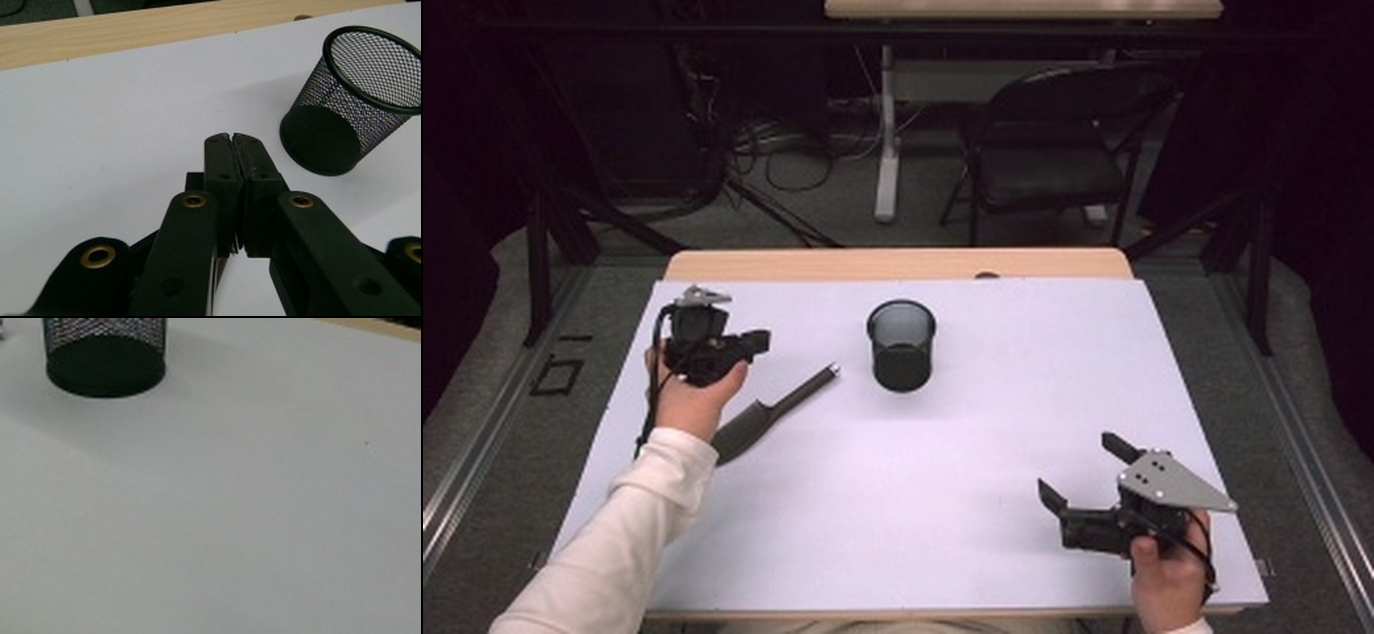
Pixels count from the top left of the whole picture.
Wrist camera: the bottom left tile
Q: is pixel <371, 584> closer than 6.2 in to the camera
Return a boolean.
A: false
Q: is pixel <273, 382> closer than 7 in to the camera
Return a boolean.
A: false
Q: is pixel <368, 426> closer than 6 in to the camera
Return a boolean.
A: false
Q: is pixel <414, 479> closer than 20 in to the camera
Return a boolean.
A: true
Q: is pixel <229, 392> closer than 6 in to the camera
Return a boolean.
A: false
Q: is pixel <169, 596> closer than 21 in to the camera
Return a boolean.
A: true
